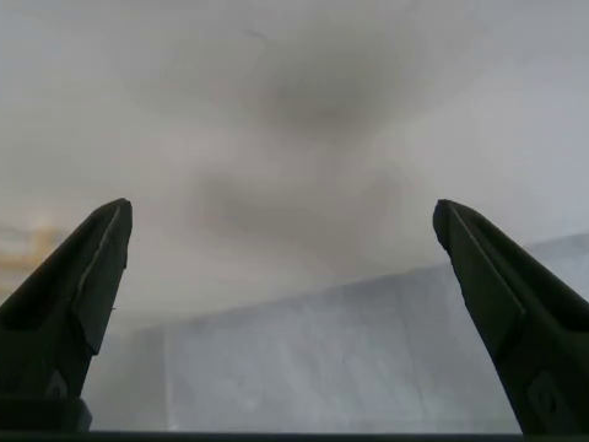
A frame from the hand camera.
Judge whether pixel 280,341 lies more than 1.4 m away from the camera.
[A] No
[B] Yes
[A] No
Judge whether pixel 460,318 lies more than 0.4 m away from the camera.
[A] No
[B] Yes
[B] Yes
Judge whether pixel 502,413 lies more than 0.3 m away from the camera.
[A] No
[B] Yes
[B] Yes
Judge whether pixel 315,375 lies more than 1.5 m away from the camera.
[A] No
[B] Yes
[A] No
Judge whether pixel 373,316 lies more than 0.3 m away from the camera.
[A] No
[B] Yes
[B] Yes
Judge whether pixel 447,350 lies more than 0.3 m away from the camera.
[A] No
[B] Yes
[B] Yes
